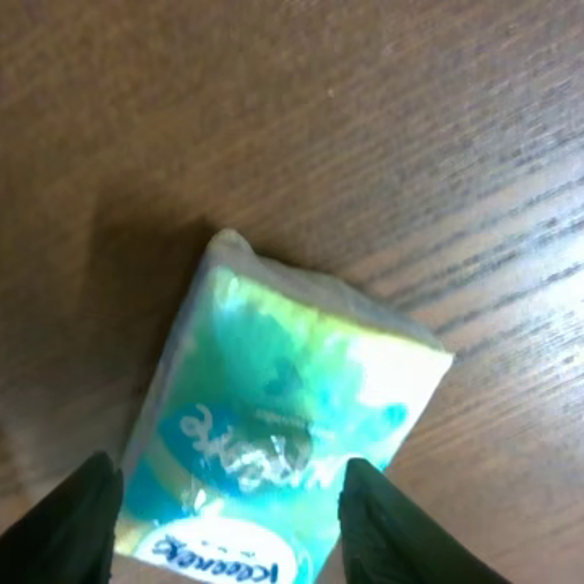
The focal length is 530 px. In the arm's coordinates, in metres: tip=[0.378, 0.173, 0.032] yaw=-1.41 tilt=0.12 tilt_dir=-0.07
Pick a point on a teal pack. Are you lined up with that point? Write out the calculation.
Teal pack: pixel (300, 372)
Where the gripper would land: (223, 453)
Gap right in the image: about 0.014 m
Gap up in the image: about 0.018 m
Image right, in the arm's axes = (cos(yaw), sin(yaw)) = (cos(-1.41), sin(-1.41)) = (0.160, -0.987)
Image up, in the arm's axes = (-sin(yaw), cos(yaw)) = (0.987, 0.160)
Move = gap right * image right + gap up * image up = 0.014 * (0.160, -0.987) + 0.018 * (0.987, 0.160) = (0.020, -0.011) m
New position = tip + move = (0.378, 0.173) + (0.020, -0.011) = (0.398, 0.162) m
Length of the move = sqrt(0.020^2 + (-0.011)^2) = 0.023 m
Lined up (within 0.02 m)? 0.023 >= 0.02, so no
